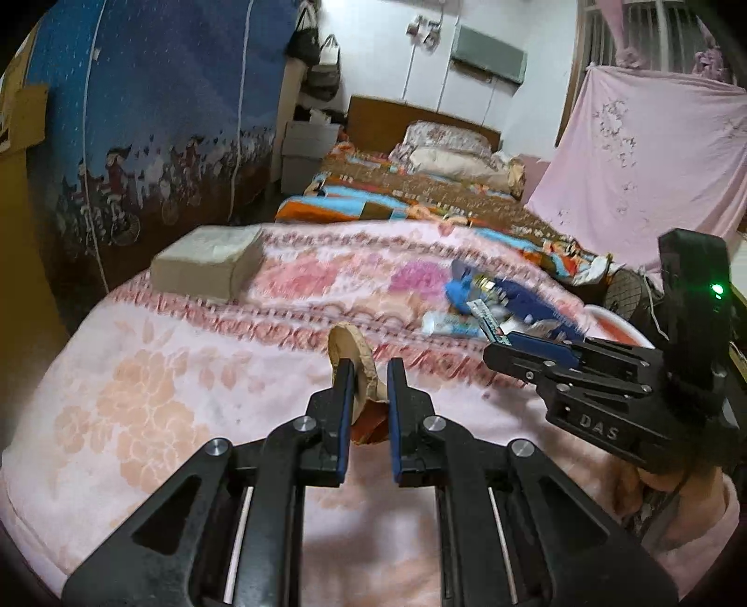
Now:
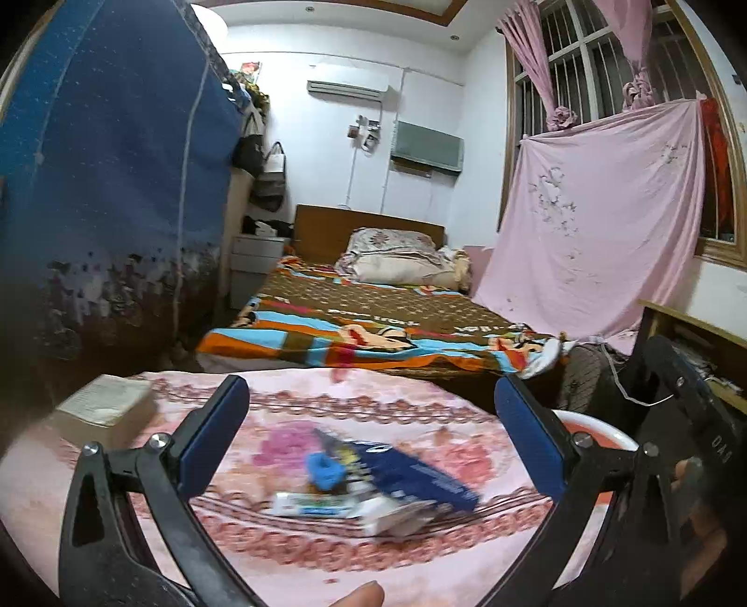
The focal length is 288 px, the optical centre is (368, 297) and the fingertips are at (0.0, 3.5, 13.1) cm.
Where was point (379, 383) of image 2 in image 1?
[481, 240]
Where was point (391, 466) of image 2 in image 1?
[521, 293]
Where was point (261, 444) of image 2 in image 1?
[392, 277]
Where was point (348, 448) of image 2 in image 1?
[484, 276]
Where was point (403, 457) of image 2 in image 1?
[526, 290]
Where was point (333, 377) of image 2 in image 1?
[441, 230]
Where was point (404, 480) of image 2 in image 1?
[532, 307]
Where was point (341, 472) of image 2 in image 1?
[481, 297]
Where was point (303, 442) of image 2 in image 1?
[430, 278]
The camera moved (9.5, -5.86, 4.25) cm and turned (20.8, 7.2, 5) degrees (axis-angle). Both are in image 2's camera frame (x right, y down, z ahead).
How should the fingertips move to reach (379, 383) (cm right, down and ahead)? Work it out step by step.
In image 1: (481, 240)
Lens distortion: too large to triangulate
Depth ≈ 36.5 cm
Right of the camera ≈ 1.4 cm
Down from the camera ≈ 11.3 cm
Offset = (right, down, depth) - fingertips = (1.4, 11.3, 36.5) - (0.0, 3.5, 13.1) = (1.4, 7.8, 23.4) cm
Between the fingers? no
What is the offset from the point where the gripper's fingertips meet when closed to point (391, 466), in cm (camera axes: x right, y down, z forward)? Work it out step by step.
In image 1: (521, 293)
Lens distortion: too large to triangulate
Depth ≈ 19.4 cm
Right of the camera ≈ 1.8 cm
Down from the camera ≈ 13.1 cm
Offset = (right, down, depth) - fingertips = (1.8, 13.1, 19.4) - (0.0, 3.5, 13.1) = (1.8, 9.6, 6.3) cm
Between the fingers? no
